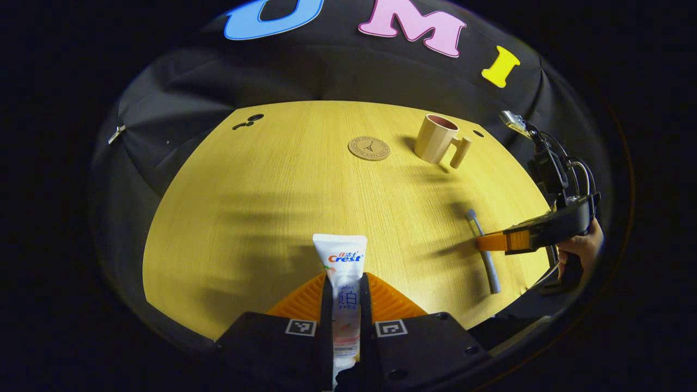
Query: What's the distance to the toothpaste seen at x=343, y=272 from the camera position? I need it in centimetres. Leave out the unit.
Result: 12.1
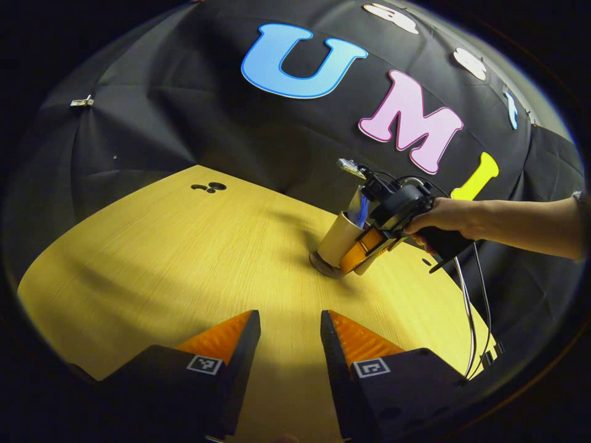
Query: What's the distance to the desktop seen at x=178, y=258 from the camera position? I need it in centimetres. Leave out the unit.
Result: 25.4
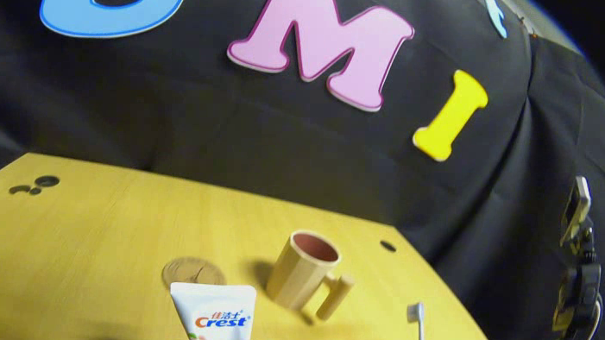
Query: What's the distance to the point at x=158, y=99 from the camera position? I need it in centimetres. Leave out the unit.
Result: 48.6
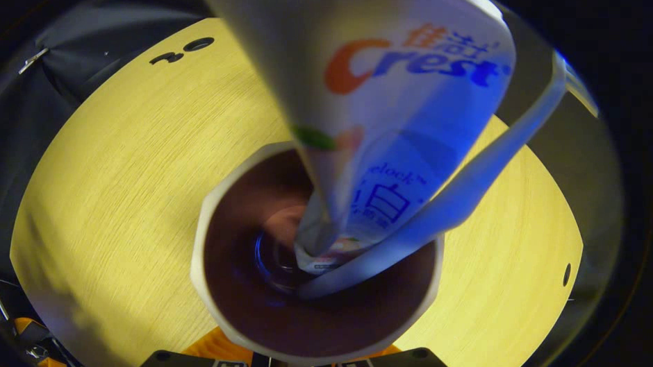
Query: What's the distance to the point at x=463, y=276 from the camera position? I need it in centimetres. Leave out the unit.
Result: 17.1
